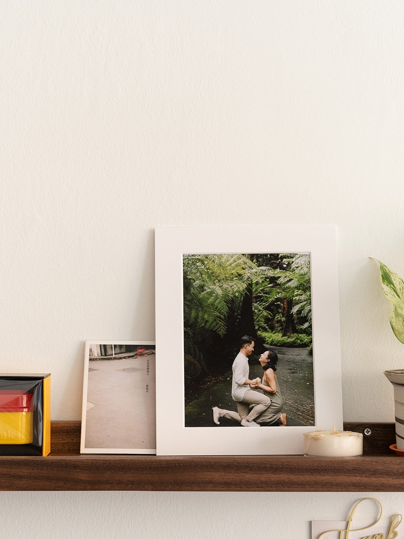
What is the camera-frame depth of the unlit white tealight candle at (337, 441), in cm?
80.6
